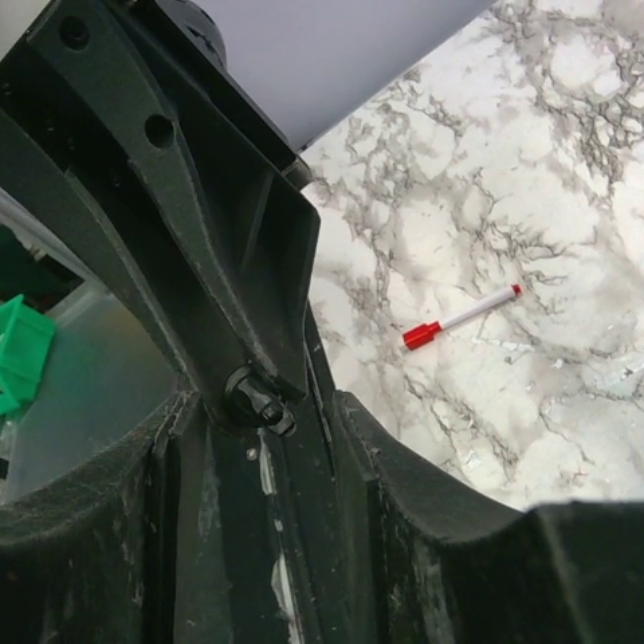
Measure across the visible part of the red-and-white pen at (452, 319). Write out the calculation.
Actual size ≈ 10.4 cm
Endpoints: (406, 343), (520, 285)
Size in the image = √((520 − 406)² + (343 − 285)²) = 128 px
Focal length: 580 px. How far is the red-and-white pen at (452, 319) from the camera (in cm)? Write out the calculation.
Distance = focal length × actual size ÷ size in the image = 580 × 10.4 ÷ 128 = 47.1 cm
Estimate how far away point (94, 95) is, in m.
0.157
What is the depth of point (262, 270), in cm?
17.4
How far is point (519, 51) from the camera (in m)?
0.633
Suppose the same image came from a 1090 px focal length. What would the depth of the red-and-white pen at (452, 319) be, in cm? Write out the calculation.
Distance = focal length × actual size ÷ size in the image = 1090 × 10.4 ÷ 128 = 88.6 cm
